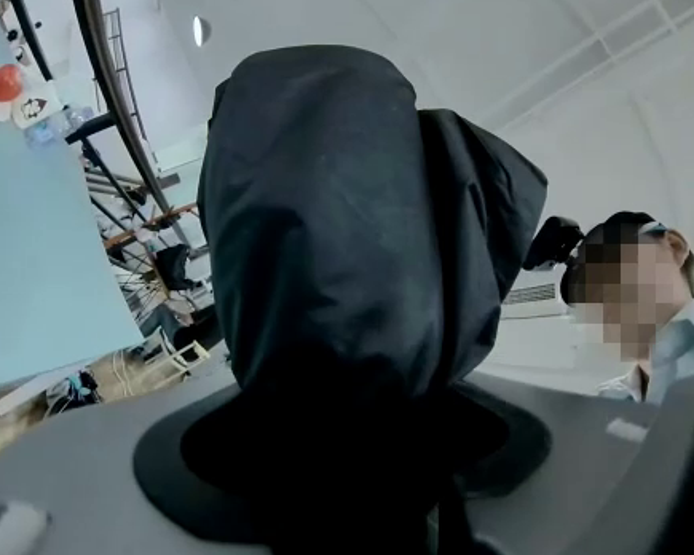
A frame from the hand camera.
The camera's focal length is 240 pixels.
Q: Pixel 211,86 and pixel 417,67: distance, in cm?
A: 403.8 centimeters
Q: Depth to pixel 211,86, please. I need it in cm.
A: 346.7 centimeters
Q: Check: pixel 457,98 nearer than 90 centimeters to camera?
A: no
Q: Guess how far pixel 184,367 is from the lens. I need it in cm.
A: 200.1 centimeters
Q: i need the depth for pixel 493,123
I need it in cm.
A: 162.9 centimeters
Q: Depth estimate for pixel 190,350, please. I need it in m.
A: 1.915 meters
